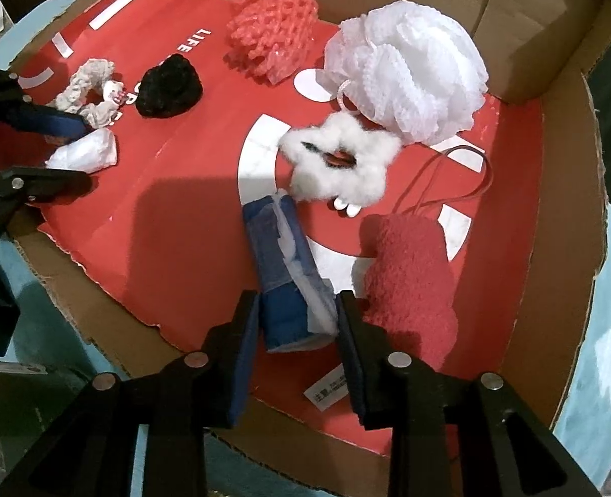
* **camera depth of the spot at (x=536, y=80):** 6.0 in
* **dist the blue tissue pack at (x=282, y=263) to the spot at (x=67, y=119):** 6.3 in
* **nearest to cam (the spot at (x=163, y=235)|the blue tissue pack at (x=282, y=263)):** the blue tissue pack at (x=282, y=263)
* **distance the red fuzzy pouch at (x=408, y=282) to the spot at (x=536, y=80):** 7.2 in
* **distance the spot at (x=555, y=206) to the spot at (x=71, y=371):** 10.5 in
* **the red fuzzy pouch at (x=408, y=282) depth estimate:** 4.7 in
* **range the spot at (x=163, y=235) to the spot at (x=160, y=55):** 6.3 in
